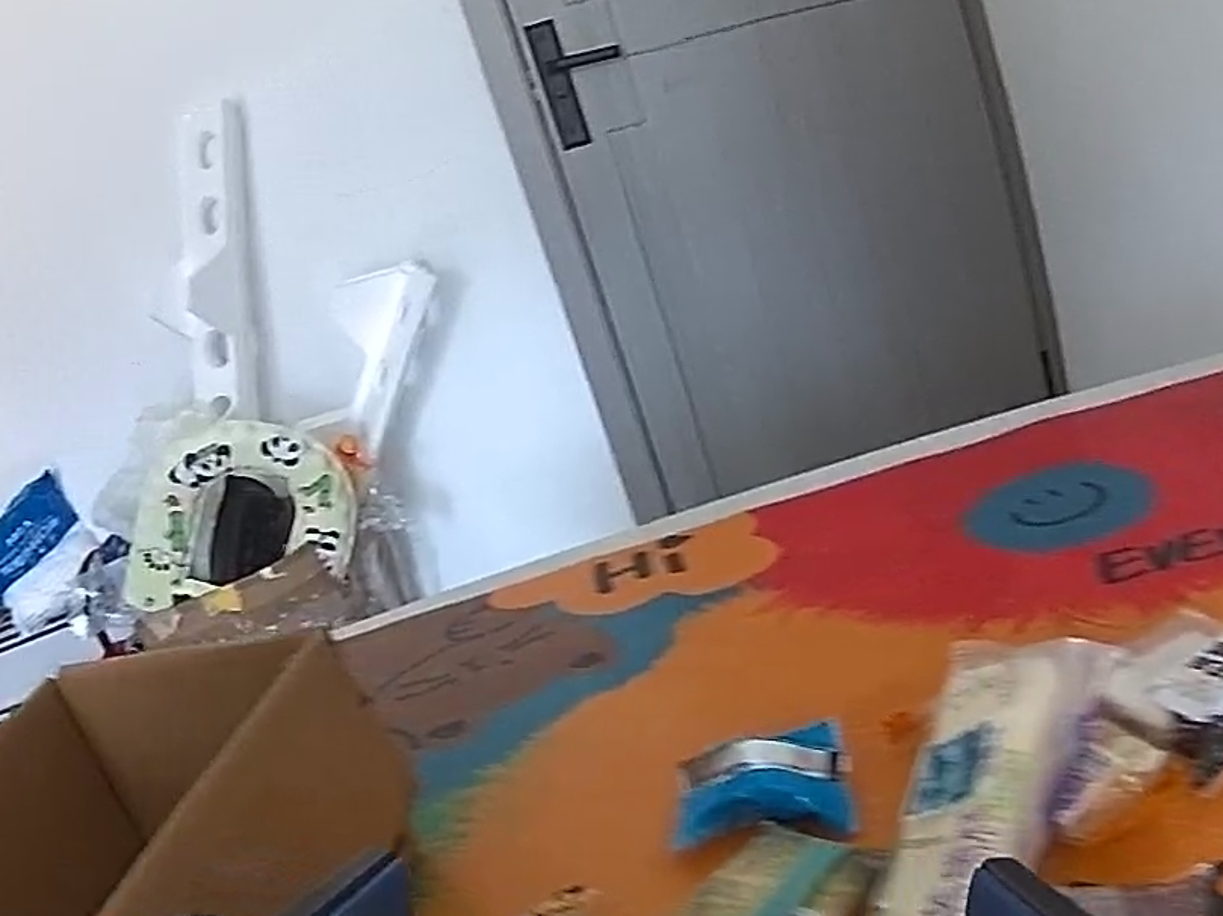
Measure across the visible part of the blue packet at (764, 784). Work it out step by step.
Real size ≈ 5.7 cm
Opposite edges: (680, 790), (847, 779)
Size in the image = sqrt((847 - 680)^2 + (790 - 779)^2) = 167 px
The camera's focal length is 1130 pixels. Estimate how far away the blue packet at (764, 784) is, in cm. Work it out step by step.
Distance from the camera = focal length * real size / size in the image = 1130 * 5.7 / 167 = 38.6 cm
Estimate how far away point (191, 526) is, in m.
1.695
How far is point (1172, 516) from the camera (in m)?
0.481
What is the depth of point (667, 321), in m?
1.979
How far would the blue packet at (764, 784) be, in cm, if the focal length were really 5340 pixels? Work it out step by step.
Distance from the camera = focal length * real size / size in the image = 5340 * 5.7 / 167 = 182.3 cm
